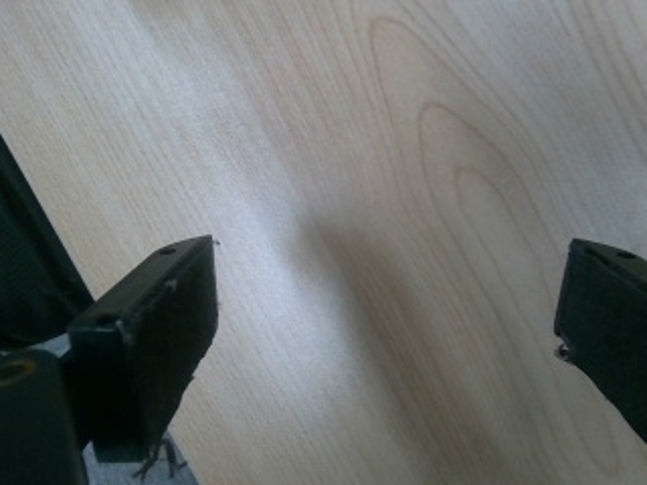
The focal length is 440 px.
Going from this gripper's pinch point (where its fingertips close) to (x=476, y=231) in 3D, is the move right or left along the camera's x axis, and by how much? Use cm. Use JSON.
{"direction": "right", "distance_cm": 3.2}

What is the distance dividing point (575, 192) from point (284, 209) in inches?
3.44

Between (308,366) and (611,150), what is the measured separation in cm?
11.3

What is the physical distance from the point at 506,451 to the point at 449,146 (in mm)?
97

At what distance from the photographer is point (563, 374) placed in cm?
13.1

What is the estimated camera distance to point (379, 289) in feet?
0.449

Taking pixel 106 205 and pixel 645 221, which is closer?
pixel 645 221

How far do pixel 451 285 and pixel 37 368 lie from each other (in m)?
0.106

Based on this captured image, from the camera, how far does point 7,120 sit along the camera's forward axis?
0.150 metres

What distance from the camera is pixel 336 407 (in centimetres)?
14.3

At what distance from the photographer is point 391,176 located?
0.436 ft

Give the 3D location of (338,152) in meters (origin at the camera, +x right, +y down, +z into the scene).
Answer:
(0.005, -0.028, 0.135)

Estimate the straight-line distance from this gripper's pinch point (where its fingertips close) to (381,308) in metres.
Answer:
0.030

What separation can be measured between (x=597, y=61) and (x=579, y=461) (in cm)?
12.1

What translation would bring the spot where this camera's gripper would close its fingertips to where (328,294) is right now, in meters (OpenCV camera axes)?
(-0.012, 0.010, 0.028)

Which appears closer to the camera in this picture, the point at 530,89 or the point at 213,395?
the point at 530,89

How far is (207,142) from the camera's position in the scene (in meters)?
0.141

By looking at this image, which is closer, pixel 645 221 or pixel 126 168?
pixel 645 221

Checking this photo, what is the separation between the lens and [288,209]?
0.139 meters

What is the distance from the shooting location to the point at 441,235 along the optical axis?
5.21 inches

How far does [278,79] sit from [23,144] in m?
0.089

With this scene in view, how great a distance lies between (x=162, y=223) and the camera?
146mm

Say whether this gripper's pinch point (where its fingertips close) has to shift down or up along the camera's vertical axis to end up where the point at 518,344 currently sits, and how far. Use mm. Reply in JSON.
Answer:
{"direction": "down", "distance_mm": 25}

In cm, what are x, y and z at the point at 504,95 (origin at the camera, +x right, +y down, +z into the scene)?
(5.3, -4.3, 12.6)

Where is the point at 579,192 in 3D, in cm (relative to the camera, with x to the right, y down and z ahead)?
(7.5, -1.5, 12.5)
